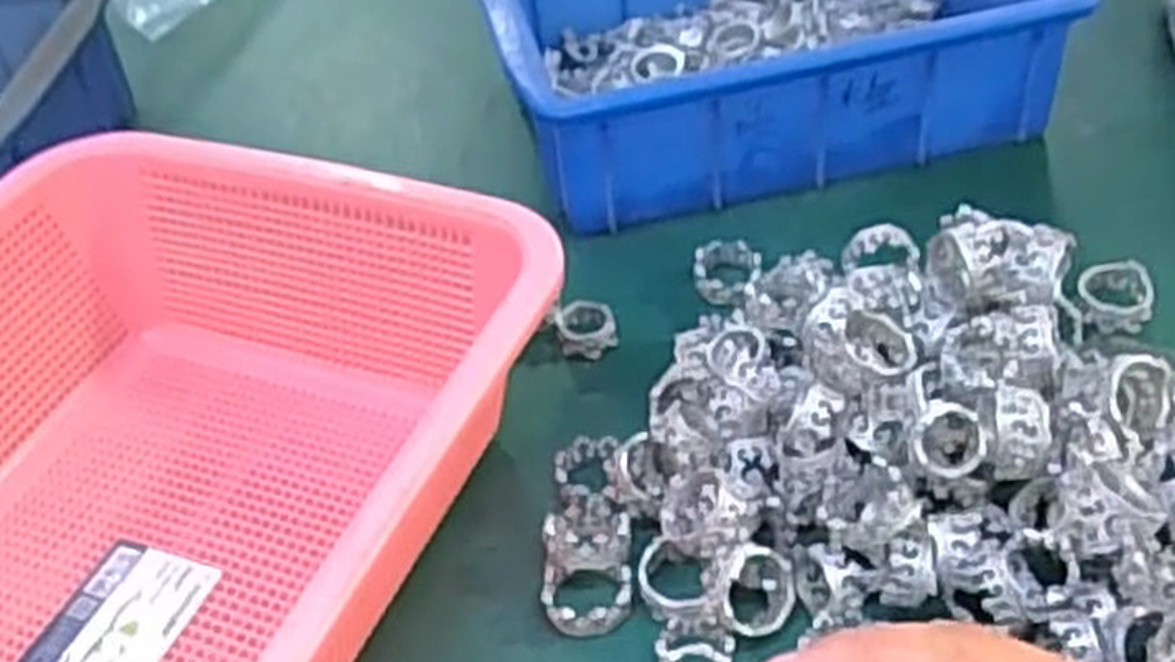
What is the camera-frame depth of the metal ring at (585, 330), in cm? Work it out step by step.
Edge pixels: (551, 324), (617, 324)
Actual size across the line of sight ≈ 2.6 cm
Size in the image = 617 - 551 = 66 px
Focal length ≈ 1220 px
Distance from the camera = focal length × actual size / size in the image = 1220 × 2.6 / 66 = 48.1 cm
